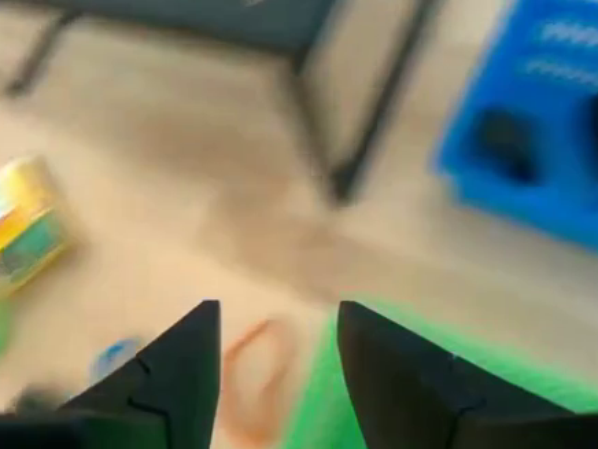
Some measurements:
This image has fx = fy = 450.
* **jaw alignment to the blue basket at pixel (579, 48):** 0.17 m right, 0.07 m up
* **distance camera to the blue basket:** 0.24 m
